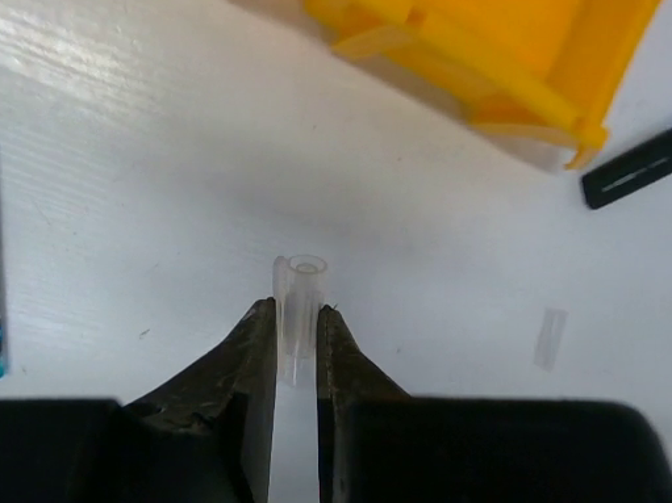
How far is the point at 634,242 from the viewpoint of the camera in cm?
35.4

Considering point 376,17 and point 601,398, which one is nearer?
point 376,17

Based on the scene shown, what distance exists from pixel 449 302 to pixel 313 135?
0.130m

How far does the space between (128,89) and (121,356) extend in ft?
0.426

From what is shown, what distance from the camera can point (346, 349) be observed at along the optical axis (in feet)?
0.351

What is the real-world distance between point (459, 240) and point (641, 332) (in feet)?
0.574

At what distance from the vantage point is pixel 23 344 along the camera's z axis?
0.785 ft

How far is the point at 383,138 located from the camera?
0.911ft

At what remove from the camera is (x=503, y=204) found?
12.29 inches

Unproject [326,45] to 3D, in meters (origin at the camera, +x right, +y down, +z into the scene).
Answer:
(-0.005, -0.102, 0.257)

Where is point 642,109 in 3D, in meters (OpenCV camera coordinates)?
(0.193, -0.090, 0.332)

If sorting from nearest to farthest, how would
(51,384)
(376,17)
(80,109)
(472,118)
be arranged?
(376,17), (80,109), (51,384), (472,118)

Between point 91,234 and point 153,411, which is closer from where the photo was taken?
point 153,411

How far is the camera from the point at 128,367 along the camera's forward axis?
259 millimetres

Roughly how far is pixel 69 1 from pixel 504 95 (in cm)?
19.0

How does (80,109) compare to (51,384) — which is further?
(51,384)

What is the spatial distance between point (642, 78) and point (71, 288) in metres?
0.351

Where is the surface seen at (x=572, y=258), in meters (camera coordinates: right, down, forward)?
(0.154, 0.004, 0.339)

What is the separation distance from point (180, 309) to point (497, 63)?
0.607ft

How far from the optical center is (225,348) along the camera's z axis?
106mm

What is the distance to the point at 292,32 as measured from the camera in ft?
0.821

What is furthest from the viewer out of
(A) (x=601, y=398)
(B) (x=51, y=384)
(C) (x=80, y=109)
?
(A) (x=601, y=398)

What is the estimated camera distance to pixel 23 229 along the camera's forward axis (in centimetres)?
22.9
